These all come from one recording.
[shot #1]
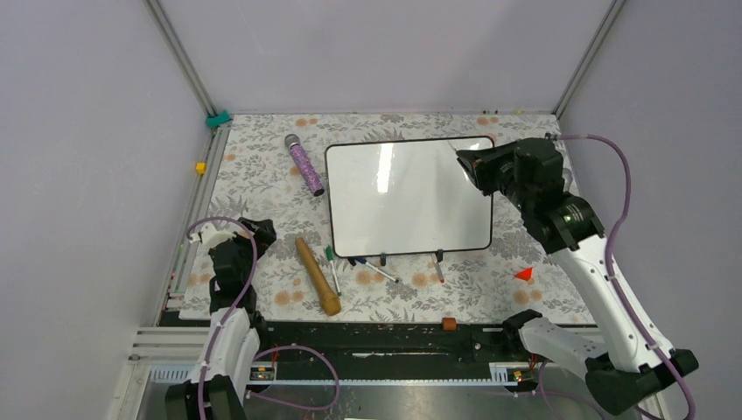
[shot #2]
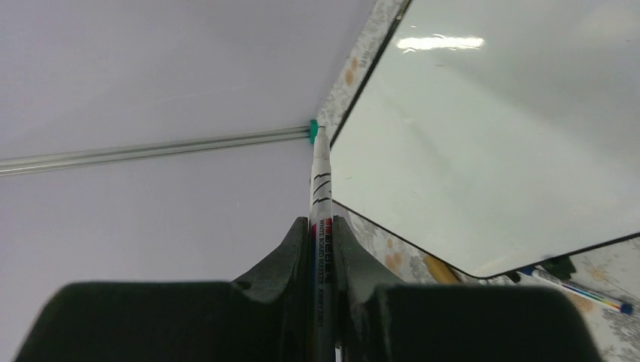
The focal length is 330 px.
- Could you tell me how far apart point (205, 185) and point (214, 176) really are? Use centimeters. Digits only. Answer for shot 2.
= 3.7
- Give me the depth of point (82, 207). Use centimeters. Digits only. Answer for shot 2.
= 79.3
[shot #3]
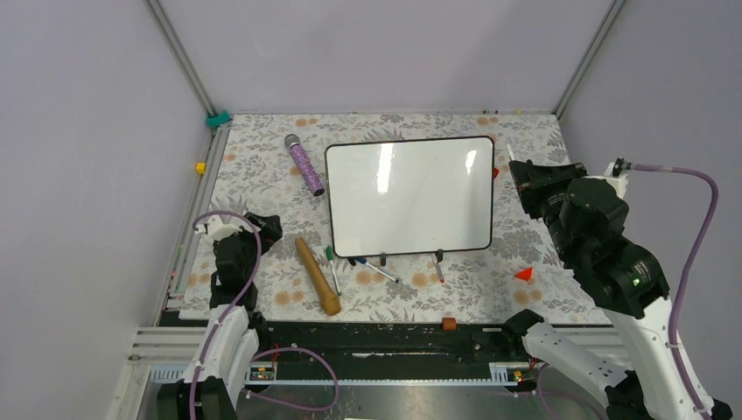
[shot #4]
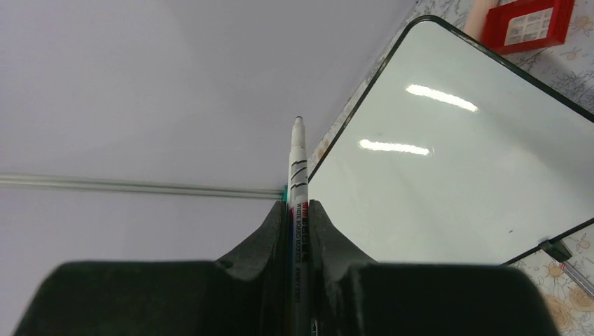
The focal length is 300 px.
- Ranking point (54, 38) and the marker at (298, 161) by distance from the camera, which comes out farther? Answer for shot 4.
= point (54, 38)
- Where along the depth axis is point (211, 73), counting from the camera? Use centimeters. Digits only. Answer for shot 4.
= 70.5
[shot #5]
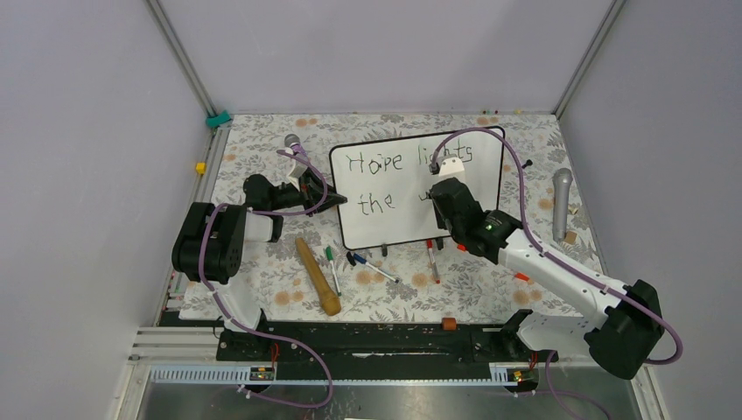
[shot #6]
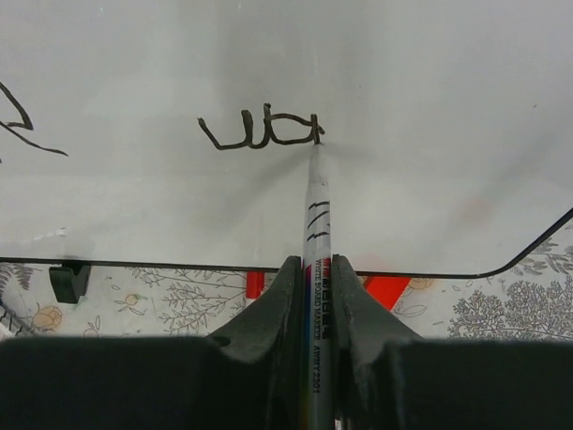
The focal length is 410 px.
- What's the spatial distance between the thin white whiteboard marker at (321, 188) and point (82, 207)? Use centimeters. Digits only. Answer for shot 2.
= 88.6
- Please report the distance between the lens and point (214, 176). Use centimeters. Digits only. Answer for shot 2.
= 92.9
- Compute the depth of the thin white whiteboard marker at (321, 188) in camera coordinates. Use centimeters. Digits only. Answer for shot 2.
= 13.4
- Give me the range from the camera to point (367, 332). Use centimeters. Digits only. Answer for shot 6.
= 7.6
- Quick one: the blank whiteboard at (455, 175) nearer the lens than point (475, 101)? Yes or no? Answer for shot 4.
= no
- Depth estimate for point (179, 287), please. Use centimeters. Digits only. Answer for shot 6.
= 30.8
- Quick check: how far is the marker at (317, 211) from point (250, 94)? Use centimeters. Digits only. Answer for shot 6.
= 5.1
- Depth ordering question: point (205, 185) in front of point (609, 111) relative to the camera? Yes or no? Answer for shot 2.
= no
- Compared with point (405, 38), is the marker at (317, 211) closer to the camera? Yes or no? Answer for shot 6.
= no
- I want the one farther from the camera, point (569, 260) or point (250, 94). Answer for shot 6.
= point (569, 260)
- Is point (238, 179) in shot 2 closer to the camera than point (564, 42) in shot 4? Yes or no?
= no
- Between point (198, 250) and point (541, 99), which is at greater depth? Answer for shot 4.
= point (198, 250)
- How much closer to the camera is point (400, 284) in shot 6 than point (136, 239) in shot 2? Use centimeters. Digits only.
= 49.8
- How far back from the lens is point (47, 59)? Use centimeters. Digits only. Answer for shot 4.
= 60.3
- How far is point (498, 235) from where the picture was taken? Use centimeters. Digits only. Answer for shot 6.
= 23.6
